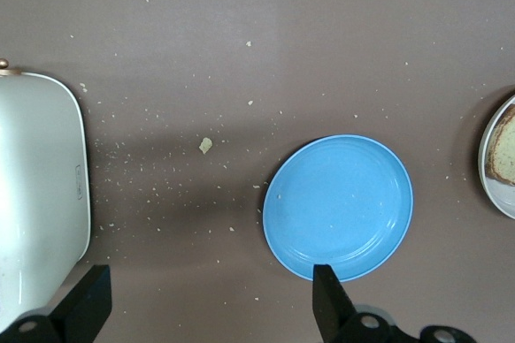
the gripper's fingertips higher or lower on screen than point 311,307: higher
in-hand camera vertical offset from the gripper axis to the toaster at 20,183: up 2 cm
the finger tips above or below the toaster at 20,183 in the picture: below
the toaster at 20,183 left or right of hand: left
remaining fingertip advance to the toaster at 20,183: 9 cm
